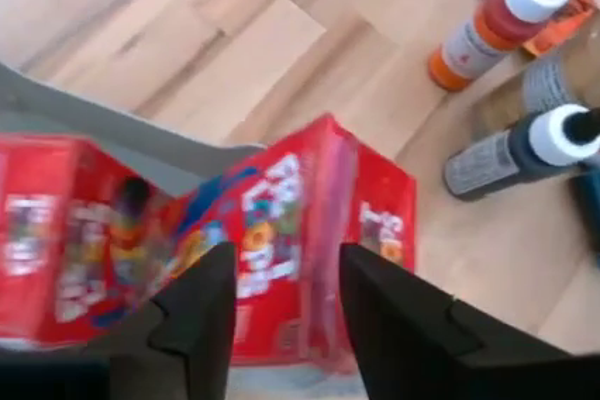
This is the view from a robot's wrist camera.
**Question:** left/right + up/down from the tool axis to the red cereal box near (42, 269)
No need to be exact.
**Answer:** Left: 3 in / down: 1 in

